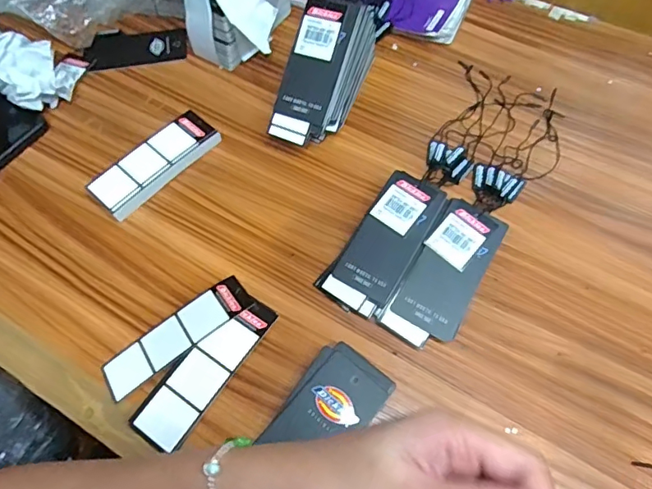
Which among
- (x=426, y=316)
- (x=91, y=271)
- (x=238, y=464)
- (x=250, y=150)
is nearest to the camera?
(x=238, y=464)

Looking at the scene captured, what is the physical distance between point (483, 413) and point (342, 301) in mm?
131

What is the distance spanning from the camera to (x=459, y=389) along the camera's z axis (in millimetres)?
365

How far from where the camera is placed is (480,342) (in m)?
0.38

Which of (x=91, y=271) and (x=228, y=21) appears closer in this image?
(x=91, y=271)

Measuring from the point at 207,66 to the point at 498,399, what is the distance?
1.410ft

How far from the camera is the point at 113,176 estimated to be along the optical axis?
0.44 m

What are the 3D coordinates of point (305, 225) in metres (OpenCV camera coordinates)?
(-0.017, -0.017, 0.428)

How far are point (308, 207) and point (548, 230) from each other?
20.6 centimetres

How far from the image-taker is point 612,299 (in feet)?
1.29

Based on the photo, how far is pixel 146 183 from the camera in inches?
17.17

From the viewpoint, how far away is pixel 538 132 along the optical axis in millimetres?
474

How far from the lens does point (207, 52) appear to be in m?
0.51

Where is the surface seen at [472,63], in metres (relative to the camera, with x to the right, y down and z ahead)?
(0.154, -0.190, 0.522)

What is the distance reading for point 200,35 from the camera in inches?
19.56

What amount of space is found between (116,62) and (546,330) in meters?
0.50

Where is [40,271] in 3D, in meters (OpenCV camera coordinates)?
(-0.240, 0.022, 0.418)

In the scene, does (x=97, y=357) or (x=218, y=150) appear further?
(x=218, y=150)

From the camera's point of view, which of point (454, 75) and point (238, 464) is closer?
point (238, 464)

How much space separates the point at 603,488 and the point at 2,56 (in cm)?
63.0

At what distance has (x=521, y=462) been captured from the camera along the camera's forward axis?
20.3cm

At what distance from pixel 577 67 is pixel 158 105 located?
43.3 centimetres

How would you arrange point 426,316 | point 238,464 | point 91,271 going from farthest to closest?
point 91,271
point 426,316
point 238,464
